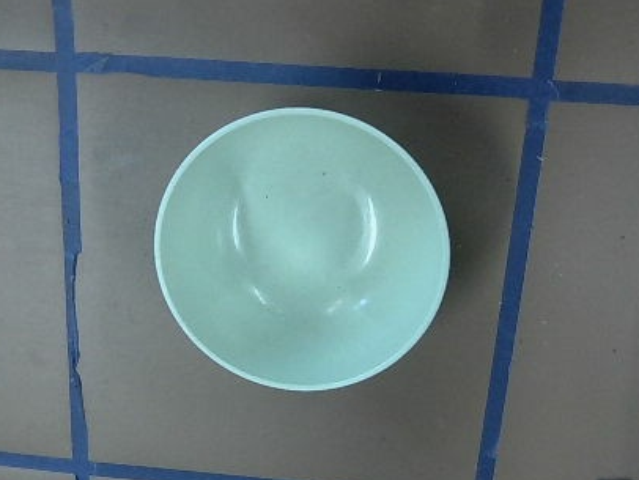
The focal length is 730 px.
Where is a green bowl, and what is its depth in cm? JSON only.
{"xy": [304, 240], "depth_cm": 38.5}
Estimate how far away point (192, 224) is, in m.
0.36
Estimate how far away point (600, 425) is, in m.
0.41
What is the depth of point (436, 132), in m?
0.37
